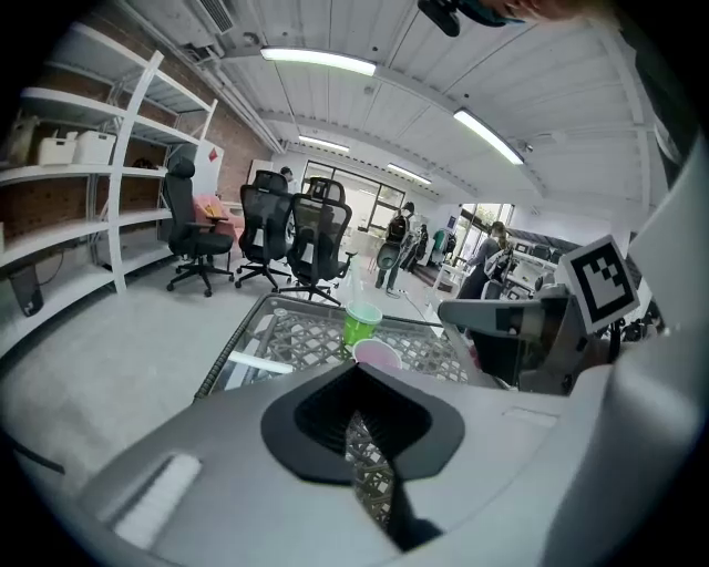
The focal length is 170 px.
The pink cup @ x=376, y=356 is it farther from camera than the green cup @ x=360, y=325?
no

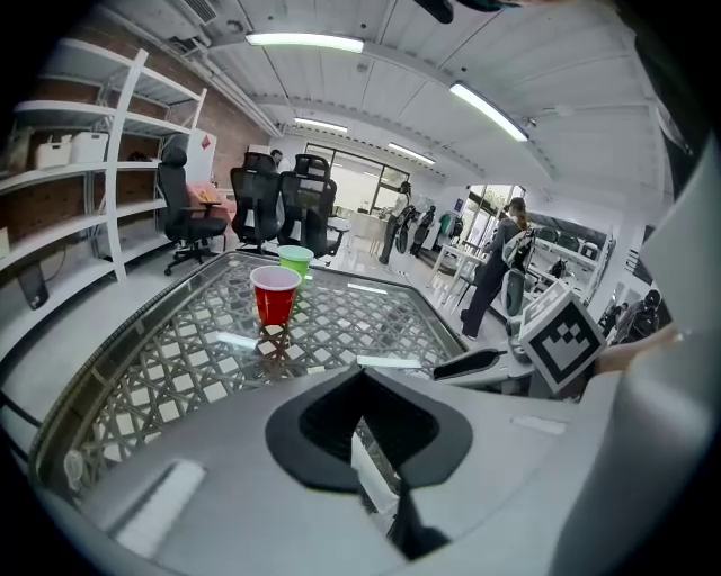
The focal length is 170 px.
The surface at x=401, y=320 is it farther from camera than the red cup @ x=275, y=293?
yes

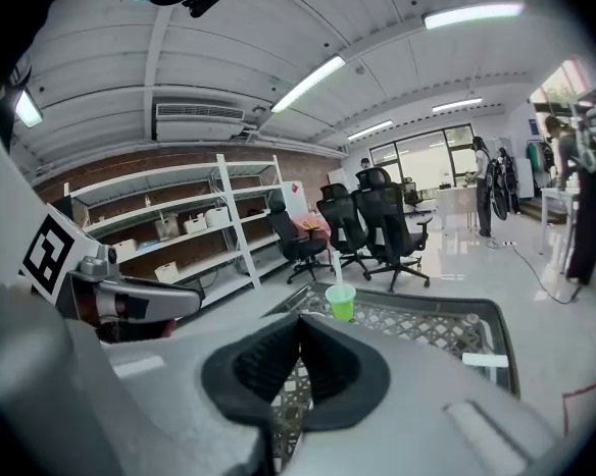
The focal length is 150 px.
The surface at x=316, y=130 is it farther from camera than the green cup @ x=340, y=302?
yes

